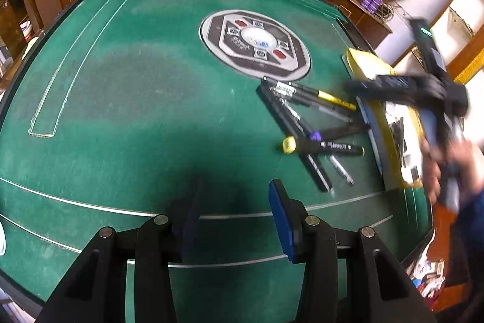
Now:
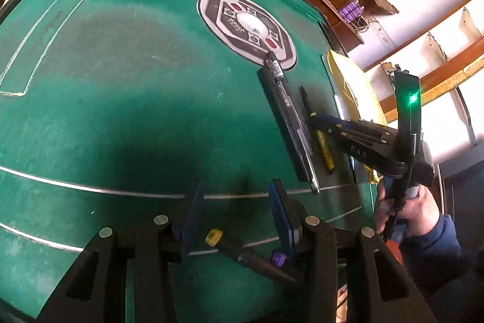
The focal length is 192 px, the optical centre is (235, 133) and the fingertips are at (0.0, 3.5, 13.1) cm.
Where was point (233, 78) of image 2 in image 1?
[237, 99]
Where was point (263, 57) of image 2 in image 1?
[271, 71]
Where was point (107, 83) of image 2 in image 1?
[119, 121]
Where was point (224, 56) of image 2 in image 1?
[227, 78]
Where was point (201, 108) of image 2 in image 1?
[204, 134]
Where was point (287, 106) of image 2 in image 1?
[295, 120]
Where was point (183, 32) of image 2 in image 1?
[186, 62]
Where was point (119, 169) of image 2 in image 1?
[133, 193]
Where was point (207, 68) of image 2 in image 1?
[210, 94]
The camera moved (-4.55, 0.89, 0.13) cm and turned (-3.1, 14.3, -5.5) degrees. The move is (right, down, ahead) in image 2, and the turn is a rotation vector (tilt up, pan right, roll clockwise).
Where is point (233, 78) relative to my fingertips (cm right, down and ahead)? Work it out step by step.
Same point in image 1: (237, 99)
Lens distortion: small
With the camera's turn undone = (237, 99) rotated by (3.1, -14.3, 5.5) degrees = (192, 85)
Disparity in x = 192 − 233 = -41 px
Pixels from centre = 192 − 235 = -43 px
Depth = (focal length × move right − pixels from centre × move ahead) ÷ disparity = (192 × (-4.55) − (-43) × 0.13) ÷ (-41) = (-873.6 − (-5.59)) ÷ (-41) = -868.01 ÷ (-41) = 21.2 cm
Right of the camera = (x − centre x) × depth ÷ focal length = (233 − 235) × 21.2 ÷ 192 = -0.2 cm
Down from the camera = (y − centre y) × depth ÷ focal length = (78 − 133) × 21.2 ÷ 192 = -6.1 cm
Offset = (right, down, depth) − fingertips = (-0.2, -6.1, 21.2) − (0.0, 3.5, 13.1) = (-0.2, -9.6, 8.1) cm
Between the fingers? no
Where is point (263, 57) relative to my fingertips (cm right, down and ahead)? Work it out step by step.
Same point in image 1: (271, 71)
Lens distortion: small
With the camera's turn undone = (271, 71) rotated by (3.1, -14.3, 5.5) degrees = (229, 62)
Disparity in x = 229 − 263 = -34 px
Pixels from centre = 229 − 235 = -6 px
Depth = (focal length × move right − pixels from centre × move ahead) ÷ disparity = (192 × (-4.55) − (-6) × 0.13) ÷ (-34) = (-873.6 − (-0.78)) ÷ (-34) = -872.82 ÷ (-34) = 25.7 cm
Right of the camera ≈ 4.1 cm
Down from the camera ≈ -10.8 cm
Offset = (right, down, depth) − fingertips = (4.1, -10.8, 25.7) − (0.0, 3.5, 13.1) = (4.1, -14.3, 12.6) cm
Between the fingers? no
